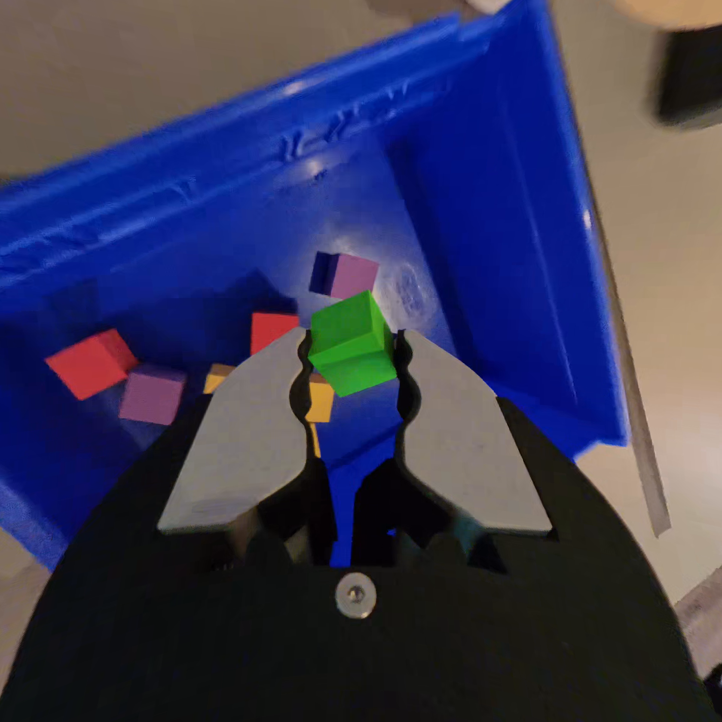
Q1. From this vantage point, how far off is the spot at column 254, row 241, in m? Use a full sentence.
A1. Looking through the camera, the spot at column 254, row 241 is about 0.205 m away.

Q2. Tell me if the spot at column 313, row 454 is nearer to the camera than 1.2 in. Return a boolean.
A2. False

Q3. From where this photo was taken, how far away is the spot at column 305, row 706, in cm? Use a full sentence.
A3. The distance from the camera to the spot at column 305, row 706 is 4.1 cm.

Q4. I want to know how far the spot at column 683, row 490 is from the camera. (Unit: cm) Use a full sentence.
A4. In this image, the depth of the spot at column 683, row 490 is roughly 39.7 cm.

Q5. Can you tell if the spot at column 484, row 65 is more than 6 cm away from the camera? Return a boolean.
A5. True

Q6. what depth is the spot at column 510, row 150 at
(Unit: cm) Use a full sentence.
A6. From the lens, the spot at column 510, row 150 is about 16.0 cm away.

